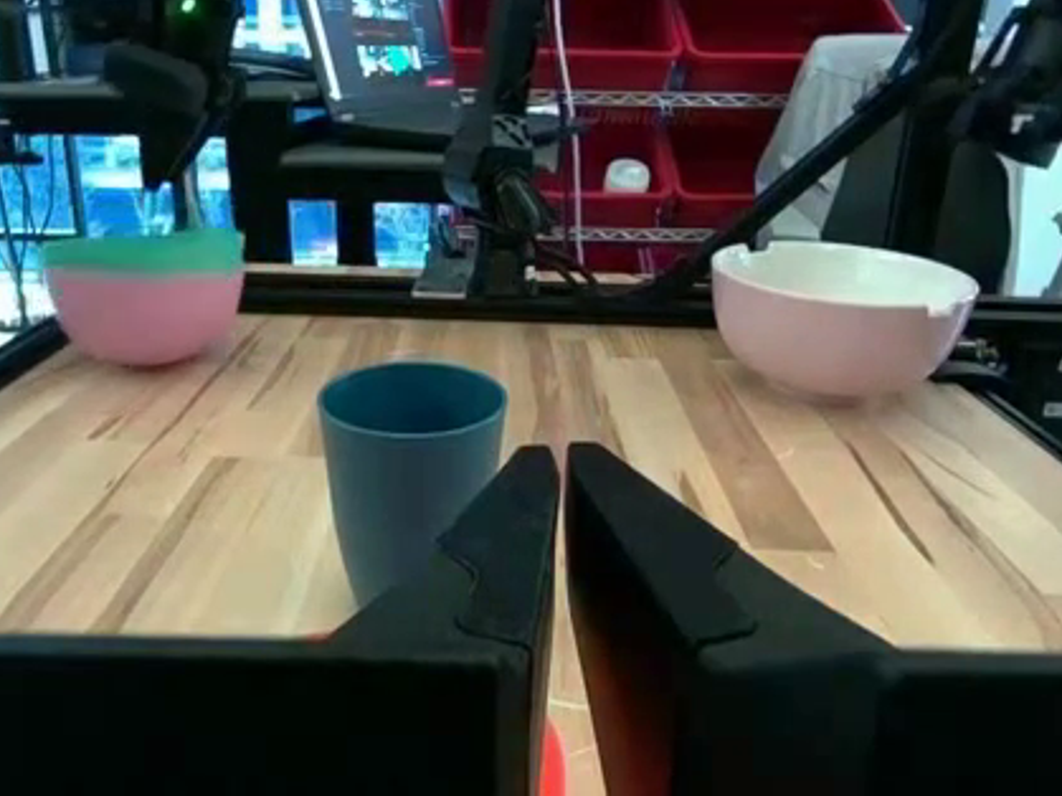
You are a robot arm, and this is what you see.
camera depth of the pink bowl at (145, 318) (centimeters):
58.3
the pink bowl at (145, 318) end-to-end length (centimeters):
12.3
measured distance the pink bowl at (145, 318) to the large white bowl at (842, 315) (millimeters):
478
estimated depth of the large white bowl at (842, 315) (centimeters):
53.6
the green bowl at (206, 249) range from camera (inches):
25.2
